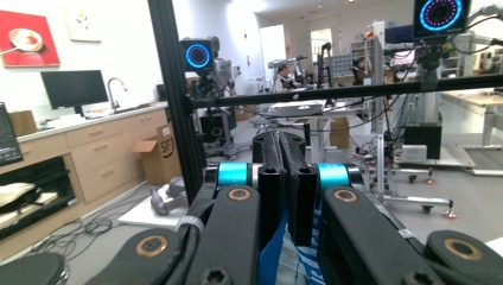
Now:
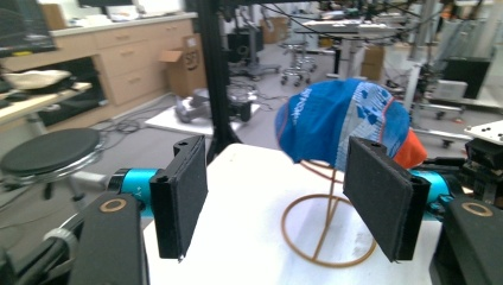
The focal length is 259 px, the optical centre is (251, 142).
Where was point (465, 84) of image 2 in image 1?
[426, 147]
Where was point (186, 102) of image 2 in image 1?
[163, 192]
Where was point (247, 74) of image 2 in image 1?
[223, 154]
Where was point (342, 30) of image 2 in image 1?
[307, 112]
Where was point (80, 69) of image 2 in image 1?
[48, 170]
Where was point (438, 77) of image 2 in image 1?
[400, 143]
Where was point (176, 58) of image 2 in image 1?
[150, 148]
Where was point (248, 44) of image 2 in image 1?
[222, 125]
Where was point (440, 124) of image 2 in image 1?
[415, 187]
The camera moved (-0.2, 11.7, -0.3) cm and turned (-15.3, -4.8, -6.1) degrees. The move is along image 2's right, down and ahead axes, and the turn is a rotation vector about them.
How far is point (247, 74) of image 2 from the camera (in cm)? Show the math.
Match in image 1: (223, 154)
Lens distortion: small
Without the rotation = (223, 154) rotated by (15.3, 4.8, 6.1) degrees = (247, 82)
Parallax in y = 82 − 74 = 8 px, too small to triangulate
Depth ≈ 363.9 cm
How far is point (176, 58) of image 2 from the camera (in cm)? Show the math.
Match in image 1: (150, 148)
Lens distortion: small
Without the rotation = (150, 148) rotated by (15.3, 4.8, 6.1) degrees = (175, 69)
Parallax in y = 69 − 58 = 11 px
Pixels from centre = 69 − 142 = -73 px
Depth = (focal length × move down − pixels from centre × move ahead) / parallax = (259 × 11.7 − (-73) × (-0.3)) / 11 = (3030.3 − 21.9) / 11 = 3008.4 / 11 = 273.5 cm
